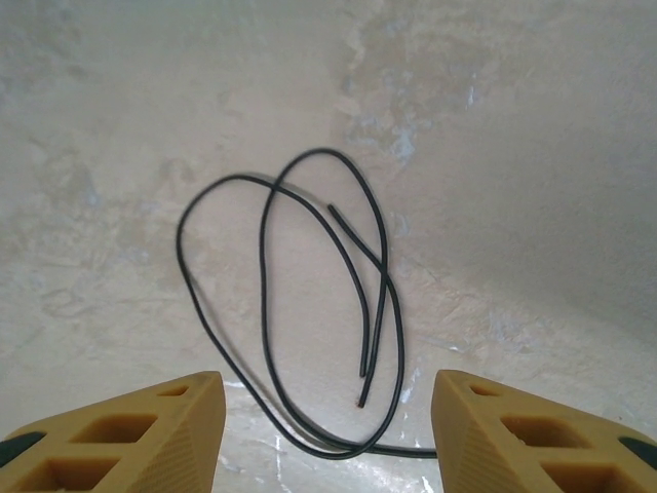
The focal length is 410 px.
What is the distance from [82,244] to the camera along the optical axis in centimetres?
28.7

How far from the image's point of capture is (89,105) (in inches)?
11.86

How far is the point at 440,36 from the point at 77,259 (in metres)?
0.280

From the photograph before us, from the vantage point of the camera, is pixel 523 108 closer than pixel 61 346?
Yes

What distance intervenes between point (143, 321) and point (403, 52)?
0.760 feet

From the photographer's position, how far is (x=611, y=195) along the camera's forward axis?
190 millimetres

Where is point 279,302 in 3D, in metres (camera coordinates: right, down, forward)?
(-0.027, 0.034, 0.235)

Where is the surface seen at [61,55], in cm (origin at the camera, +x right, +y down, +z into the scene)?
(-21.0, -14.9, 31.7)

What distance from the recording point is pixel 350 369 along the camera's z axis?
0.218m

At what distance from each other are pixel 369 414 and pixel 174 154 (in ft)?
0.669

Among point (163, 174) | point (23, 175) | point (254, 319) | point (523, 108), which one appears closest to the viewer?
point (523, 108)

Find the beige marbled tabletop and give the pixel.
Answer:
(513, 154)

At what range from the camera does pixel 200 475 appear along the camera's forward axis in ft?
0.261

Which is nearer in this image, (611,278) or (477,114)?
(611,278)

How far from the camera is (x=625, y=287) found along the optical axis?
7.24 inches

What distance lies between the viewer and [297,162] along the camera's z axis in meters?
0.242

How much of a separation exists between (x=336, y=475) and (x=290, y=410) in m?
0.041

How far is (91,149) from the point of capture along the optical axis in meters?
0.295
